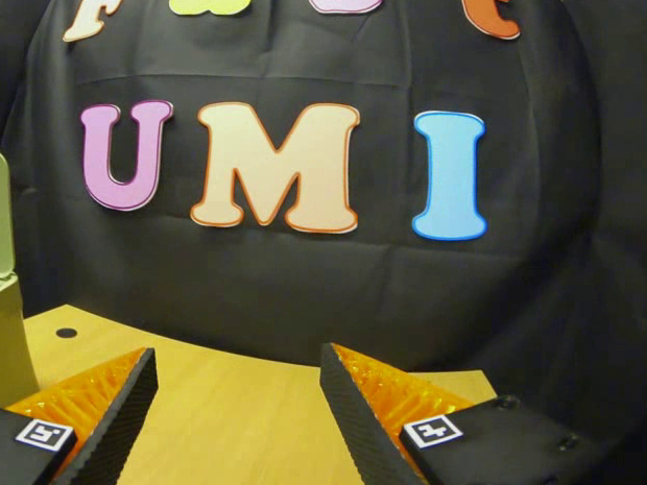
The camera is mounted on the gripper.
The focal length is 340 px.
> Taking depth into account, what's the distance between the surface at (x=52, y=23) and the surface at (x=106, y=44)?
Close to 346 mm.
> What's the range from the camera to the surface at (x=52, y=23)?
634 mm from the camera.
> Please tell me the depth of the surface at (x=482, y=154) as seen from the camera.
Maybe 636 mm.
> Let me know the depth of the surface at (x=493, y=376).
720 mm, roughly.
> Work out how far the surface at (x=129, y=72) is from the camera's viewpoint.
The surface at (x=129, y=72) sits about 658 mm away.
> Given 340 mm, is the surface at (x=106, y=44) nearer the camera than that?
no
